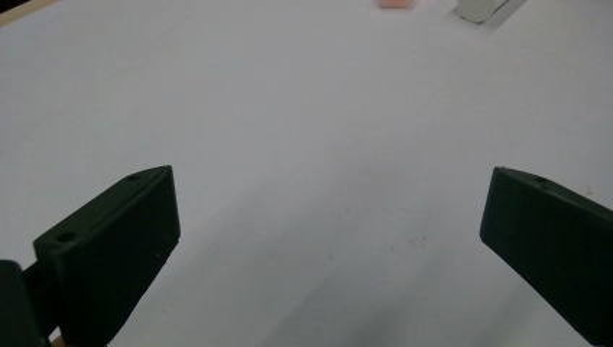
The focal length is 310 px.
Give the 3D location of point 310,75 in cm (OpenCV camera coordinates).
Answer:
(0.2, -6.8, 21.8)

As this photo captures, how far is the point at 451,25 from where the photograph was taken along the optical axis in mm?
227

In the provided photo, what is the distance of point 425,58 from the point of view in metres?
0.21

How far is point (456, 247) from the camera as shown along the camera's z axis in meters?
0.14

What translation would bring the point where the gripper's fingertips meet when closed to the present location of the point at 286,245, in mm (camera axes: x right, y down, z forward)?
(-20, 33, 44)

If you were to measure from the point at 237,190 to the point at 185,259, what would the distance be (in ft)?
0.15

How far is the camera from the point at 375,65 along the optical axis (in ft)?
0.70

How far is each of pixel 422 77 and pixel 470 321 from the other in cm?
14.5

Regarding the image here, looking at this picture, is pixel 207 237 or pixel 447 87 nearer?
pixel 207 237

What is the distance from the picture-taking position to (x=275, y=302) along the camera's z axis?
142mm

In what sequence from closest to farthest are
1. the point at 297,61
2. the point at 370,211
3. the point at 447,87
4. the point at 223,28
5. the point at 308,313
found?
1. the point at 308,313
2. the point at 370,211
3. the point at 447,87
4. the point at 297,61
5. the point at 223,28

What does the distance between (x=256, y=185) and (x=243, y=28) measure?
0.502ft

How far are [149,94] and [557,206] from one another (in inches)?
9.58

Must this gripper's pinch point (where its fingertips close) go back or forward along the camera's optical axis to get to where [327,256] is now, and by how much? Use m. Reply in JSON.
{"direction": "forward", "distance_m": 0.038}

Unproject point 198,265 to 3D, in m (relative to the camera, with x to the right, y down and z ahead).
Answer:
(-0.054, 0.046, 0.156)

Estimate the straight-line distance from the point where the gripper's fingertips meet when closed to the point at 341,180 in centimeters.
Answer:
6.0

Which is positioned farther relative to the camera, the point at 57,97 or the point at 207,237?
the point at 57,97

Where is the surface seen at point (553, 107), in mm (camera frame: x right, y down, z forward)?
(141, -38, 178)

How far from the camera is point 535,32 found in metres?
0.21

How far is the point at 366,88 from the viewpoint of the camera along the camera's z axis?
20.4cm

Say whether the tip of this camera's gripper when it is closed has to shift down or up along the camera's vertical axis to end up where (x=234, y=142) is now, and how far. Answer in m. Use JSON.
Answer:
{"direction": "up", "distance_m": 0.021}

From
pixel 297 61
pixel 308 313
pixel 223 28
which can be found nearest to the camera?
pixel 308 313

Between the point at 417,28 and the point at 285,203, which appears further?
the point at 417,28

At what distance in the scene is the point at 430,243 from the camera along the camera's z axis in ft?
0.48

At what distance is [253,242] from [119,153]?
4.51 inches

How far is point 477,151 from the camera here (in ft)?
0.56

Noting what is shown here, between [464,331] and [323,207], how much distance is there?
0.268 feet
